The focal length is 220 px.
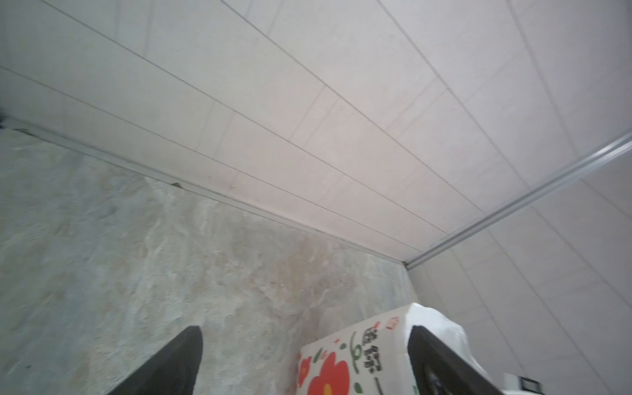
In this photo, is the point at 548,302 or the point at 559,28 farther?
the point at 548,302

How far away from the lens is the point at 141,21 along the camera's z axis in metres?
0.323

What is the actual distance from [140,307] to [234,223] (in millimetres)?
226

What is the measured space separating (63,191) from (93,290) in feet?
0.540

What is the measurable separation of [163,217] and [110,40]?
268 millimetres

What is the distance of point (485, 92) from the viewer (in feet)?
1.509

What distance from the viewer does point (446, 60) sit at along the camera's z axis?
407 mm

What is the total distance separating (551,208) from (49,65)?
4.001 feet

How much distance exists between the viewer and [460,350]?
0.217 ft

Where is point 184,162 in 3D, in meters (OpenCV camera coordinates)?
(-0.268, -0.100, 0.487)

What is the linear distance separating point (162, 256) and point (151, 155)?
0.218 metres

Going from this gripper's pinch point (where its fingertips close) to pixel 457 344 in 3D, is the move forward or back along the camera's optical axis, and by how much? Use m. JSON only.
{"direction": "back", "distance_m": 0.026}

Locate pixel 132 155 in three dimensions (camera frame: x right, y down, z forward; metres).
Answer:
(-0.360, -0.107, 0.456)

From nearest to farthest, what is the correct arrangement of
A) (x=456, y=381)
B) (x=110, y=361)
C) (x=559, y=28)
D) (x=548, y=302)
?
(x=456, y=381)
(x=110, y=361)
(x=559, y=28)
(x=548, y=302)

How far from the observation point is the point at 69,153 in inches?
15.10

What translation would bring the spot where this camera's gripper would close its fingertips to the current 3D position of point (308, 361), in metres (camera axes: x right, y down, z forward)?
(0.006, 0.190, 0.282)

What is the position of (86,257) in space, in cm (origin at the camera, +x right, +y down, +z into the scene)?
(-31.7, 6.3, 31.7)

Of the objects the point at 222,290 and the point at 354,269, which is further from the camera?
the point at 354,269

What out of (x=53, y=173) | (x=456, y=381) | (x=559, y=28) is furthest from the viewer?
(x=559, y=28)

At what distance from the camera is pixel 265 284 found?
0.467 m

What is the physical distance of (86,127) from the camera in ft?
1.349

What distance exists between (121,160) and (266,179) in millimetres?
290

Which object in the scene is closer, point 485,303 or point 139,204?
point 139,204

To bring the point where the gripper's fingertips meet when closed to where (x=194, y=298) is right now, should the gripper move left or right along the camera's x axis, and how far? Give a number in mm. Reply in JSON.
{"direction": "left", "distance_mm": 187}

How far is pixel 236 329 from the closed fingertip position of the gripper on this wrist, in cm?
34.3

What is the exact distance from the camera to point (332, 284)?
23.00 inches

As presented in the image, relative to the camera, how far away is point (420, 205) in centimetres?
70.6
